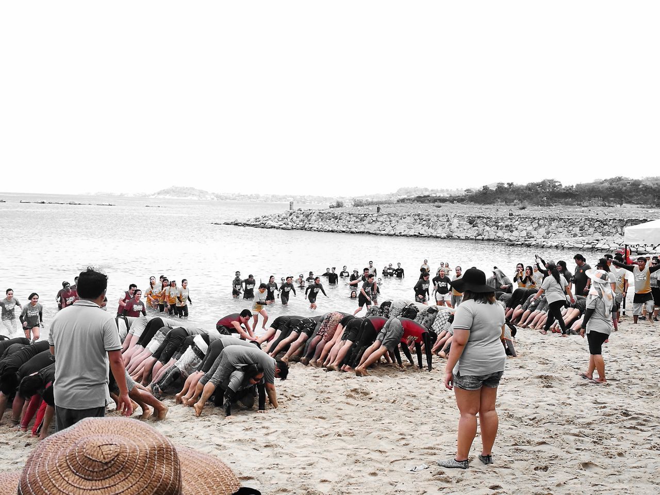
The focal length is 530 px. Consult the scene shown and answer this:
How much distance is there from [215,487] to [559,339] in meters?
10.1

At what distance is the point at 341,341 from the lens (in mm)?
8969

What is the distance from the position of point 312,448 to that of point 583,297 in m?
9.37

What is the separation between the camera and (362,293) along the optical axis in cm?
1469

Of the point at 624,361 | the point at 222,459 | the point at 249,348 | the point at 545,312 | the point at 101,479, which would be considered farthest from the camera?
the point at 545,312

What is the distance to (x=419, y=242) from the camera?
52.3m

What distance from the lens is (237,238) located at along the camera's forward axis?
182 ft

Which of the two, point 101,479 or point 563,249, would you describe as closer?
point 101,479

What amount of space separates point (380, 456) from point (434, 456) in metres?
0.51

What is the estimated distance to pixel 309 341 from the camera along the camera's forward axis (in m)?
9.34

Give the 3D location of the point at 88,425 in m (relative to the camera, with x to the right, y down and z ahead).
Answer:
(-0.79, 0.59, 1.73)

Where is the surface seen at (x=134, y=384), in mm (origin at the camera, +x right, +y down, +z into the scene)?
(-2072, 1449, 5559)

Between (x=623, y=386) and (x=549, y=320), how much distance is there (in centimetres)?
433

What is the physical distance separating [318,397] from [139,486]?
5.77m

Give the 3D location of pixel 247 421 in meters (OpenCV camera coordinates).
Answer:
(-0.97, 2.05, 6.18)

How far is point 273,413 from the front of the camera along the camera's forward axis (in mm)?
6543

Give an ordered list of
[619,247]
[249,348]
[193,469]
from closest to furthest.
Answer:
[193,469] → [249,348] → [619,247]

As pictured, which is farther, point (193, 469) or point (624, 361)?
point (624, 361)

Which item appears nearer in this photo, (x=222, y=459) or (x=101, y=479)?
(x=101, y=479)

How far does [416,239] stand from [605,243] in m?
18.5

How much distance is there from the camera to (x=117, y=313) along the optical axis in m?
14.3

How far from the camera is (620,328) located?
11977 mm

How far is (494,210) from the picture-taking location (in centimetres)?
7406
